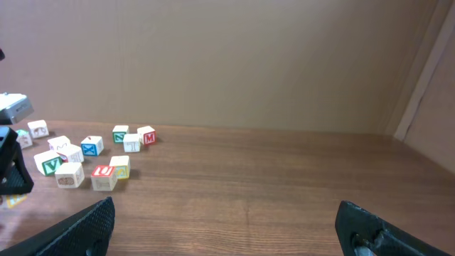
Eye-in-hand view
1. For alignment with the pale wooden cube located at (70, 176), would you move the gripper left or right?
Left
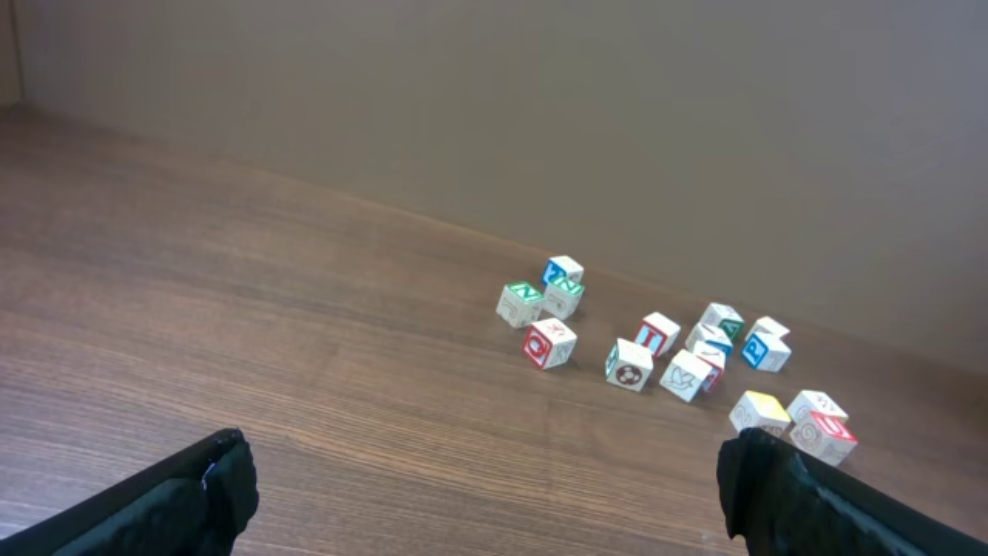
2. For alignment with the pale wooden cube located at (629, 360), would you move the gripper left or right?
Right
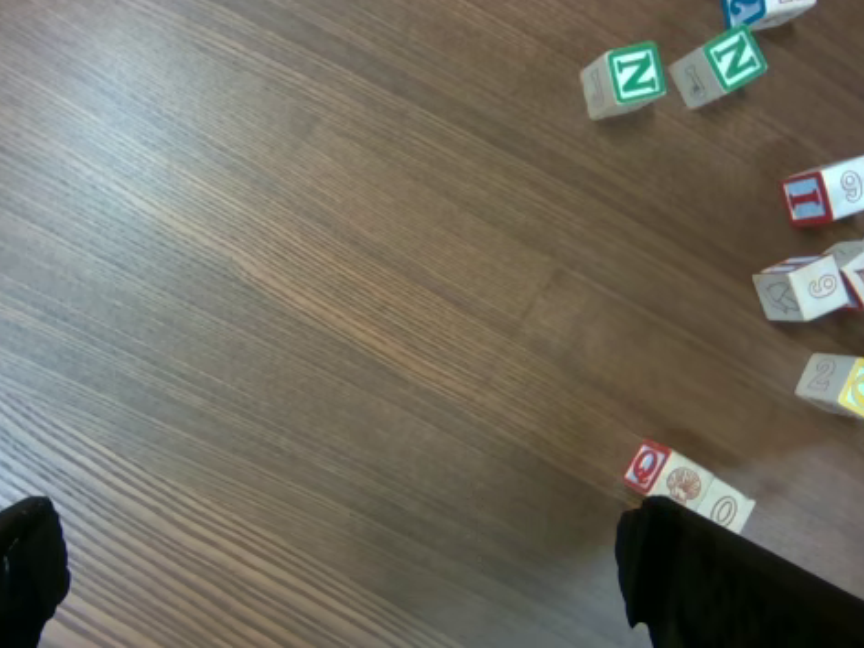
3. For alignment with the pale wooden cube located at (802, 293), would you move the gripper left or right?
Right
